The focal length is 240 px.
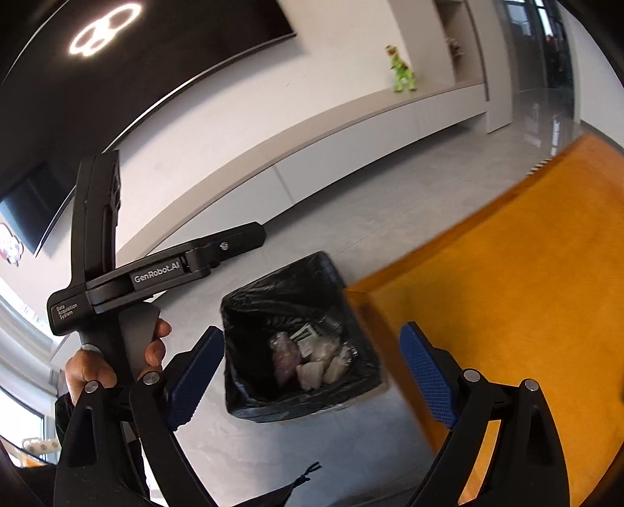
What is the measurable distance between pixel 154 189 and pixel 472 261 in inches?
44.63

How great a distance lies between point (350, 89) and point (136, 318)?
3.895 ft

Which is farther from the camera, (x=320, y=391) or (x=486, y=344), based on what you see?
(x=320, y=391)

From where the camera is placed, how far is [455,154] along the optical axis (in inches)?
38.87

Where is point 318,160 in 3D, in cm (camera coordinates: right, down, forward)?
(2.2, -36.8, 80.2)

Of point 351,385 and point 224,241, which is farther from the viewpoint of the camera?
point 351,385

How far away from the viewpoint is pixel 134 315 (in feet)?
0.422

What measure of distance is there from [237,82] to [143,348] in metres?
1.000

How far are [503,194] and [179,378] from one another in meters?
0.344

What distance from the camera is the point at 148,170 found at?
0.792 meters

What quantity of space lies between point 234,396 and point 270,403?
10.9cm

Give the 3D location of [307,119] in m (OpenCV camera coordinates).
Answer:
(-0.018, -0.643, 0.938)

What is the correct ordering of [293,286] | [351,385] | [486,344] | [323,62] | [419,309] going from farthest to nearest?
[323,62] > [293,286] > [351,385] > [419,309] > [486,344]

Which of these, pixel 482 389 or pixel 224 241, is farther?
pixel 224 241

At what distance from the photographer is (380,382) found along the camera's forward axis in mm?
419

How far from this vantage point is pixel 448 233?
21.5 centimetres

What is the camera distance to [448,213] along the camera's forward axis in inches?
31.11

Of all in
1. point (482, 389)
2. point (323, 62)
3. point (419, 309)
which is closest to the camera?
point (482, 389)

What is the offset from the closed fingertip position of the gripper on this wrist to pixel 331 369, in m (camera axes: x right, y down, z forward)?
(0.050, 0.241, 0.445)

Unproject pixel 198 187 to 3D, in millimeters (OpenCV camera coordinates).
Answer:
(-479, -319, 897)

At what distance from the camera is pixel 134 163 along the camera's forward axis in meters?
0.742

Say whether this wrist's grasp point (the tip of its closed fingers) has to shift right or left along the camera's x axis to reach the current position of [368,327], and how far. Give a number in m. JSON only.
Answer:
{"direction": "right", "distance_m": 0.046}

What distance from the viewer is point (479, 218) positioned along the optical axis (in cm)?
21.0

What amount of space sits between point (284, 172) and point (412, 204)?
20.39 inches

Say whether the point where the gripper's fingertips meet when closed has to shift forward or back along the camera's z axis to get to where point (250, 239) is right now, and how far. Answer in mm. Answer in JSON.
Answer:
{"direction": "forward", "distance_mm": 34}

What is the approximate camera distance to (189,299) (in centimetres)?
105.3

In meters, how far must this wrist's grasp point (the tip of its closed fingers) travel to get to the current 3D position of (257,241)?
0.076
